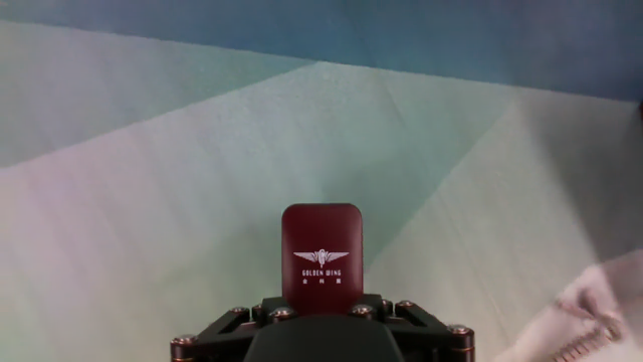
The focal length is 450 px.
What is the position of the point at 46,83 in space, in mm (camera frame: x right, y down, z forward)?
(-194, -72, 317)

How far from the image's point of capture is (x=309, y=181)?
0.329 metres

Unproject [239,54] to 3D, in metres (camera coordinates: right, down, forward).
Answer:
(-0.060, -0.092, 0.316)

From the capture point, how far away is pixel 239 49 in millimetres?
316

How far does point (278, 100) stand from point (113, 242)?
16.0cm

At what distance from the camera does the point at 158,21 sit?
0.313 meters

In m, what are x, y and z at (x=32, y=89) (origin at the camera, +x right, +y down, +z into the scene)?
(-0.205, -0.068, 0.318)

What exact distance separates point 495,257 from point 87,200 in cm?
30.1

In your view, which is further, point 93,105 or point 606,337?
point 606,337

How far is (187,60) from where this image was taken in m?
0.316

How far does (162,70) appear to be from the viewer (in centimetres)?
31.7

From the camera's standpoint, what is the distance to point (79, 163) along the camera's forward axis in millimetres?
325

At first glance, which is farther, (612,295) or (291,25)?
(612,295)

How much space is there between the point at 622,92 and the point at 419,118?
0.478ft

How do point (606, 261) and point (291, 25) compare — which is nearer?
point (291, 25)

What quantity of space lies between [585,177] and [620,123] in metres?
0.045

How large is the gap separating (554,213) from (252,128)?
0.229 m

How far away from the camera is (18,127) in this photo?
0.321 metres

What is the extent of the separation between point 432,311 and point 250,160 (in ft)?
0.580

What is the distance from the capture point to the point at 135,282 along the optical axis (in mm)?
337

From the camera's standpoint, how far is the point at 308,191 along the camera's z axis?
0.330m
